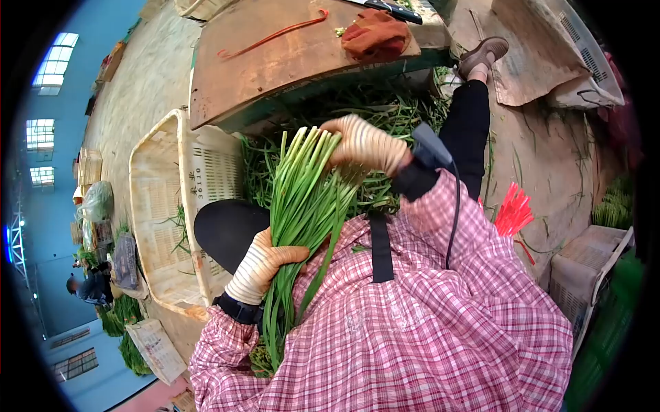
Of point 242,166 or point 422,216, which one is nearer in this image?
point 422,216

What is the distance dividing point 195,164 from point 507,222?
1023 millimetres

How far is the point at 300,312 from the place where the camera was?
37.3 cm

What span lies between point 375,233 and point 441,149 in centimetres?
19.5

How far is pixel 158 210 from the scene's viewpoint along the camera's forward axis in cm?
73.1

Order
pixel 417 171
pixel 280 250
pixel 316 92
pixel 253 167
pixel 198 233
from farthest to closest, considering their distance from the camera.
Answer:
pixel 253 167 → pixel 316 92 → pixel 198 233 → pixel 280 250 → pixel 417 171

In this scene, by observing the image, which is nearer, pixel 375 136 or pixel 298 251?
pixel 375 136

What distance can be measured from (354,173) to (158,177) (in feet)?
3.047

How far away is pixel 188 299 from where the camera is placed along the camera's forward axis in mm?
622

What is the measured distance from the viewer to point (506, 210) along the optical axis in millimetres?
520

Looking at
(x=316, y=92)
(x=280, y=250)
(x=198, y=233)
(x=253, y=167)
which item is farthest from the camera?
(x=253, y=167)

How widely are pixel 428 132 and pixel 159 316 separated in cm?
229.3

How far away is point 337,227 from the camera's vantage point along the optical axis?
34.0 centimetres

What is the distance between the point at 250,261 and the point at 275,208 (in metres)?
0.088

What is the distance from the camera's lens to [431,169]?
0.879ft

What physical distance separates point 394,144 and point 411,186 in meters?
0.066

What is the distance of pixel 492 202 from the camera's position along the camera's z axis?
22.72 inches

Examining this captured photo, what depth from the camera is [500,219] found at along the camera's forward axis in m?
0.537

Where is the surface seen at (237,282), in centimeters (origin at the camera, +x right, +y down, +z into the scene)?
(-13.4, 10.4, 27.8)

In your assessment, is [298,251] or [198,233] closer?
[298,251]

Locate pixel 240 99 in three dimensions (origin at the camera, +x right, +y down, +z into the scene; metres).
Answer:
(-0.178, -0.225, 0.357)

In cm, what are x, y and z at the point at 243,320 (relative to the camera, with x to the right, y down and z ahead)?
(-13.2, 16.9, 27.5)

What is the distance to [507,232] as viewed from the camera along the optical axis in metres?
0.531
